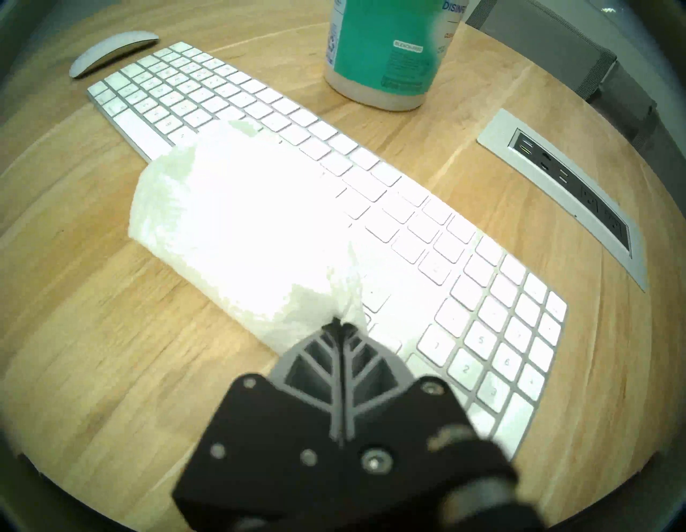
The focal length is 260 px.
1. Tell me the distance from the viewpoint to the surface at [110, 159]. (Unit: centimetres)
14.9
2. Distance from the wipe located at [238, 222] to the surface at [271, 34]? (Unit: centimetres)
29.7
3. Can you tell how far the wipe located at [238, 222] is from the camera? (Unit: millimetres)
131
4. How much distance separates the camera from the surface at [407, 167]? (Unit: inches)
7.7
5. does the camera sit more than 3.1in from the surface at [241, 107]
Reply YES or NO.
YES.
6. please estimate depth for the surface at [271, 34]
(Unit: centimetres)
27.8
